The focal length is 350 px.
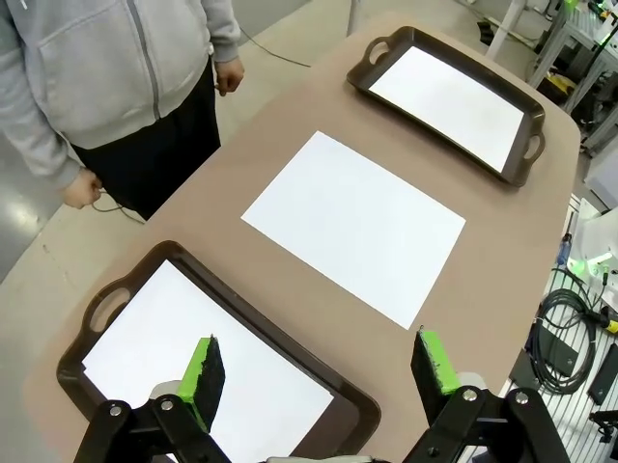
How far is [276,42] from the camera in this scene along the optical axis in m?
1.93

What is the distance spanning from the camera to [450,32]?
7.288 ft

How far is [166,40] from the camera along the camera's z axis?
17.58 inches

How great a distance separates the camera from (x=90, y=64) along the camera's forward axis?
0.38 m

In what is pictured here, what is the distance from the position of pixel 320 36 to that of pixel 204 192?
1961 mm

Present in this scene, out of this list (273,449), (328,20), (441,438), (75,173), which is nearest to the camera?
(441,438)

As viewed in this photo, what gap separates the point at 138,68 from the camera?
440mm

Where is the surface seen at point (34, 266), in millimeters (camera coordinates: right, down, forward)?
(-1455, 97, 1389)

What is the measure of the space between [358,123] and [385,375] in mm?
433

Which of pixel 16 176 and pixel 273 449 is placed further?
pixel 16 176

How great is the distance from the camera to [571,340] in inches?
25.02

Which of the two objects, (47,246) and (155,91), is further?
(47,246)

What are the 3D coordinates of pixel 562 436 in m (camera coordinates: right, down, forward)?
(0.570, 0.434, 0.569)

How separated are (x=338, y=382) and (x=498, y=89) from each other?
2.326 feet

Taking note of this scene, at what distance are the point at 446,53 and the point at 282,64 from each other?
142.5 cm

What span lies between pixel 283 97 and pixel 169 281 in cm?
39.5

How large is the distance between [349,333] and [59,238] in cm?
168.0

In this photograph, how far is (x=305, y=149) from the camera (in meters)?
0.58

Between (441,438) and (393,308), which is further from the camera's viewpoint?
(393,308)

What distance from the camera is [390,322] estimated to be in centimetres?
48.1

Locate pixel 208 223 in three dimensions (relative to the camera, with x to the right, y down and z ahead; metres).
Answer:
(-0.164, -0.038, 0.517)

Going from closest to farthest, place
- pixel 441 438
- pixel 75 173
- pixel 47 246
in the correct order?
pixel 441 438 → pixel 75 173 → pixel 47 246

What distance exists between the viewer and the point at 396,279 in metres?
0.51
